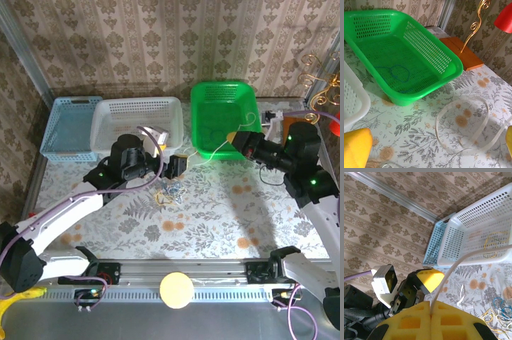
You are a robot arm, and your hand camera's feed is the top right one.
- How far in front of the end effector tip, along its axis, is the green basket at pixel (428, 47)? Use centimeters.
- approximately 44.1 centimeters
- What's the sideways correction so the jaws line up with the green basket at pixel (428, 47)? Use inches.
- 1.2 inches to the left
